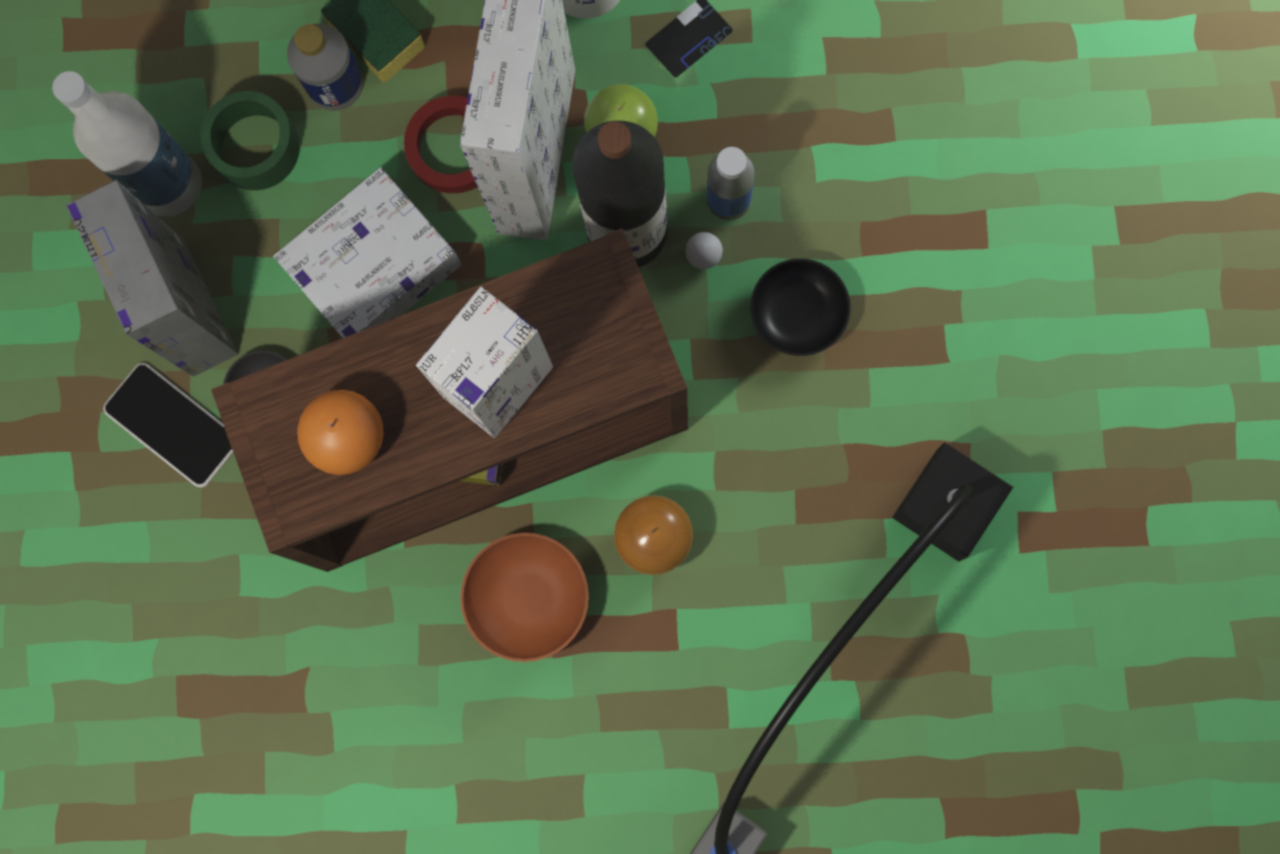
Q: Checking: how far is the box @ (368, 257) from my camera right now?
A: 5.9 ft.
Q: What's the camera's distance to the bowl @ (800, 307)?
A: 6.0 ft.
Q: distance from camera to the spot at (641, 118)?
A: 5.9 ft.
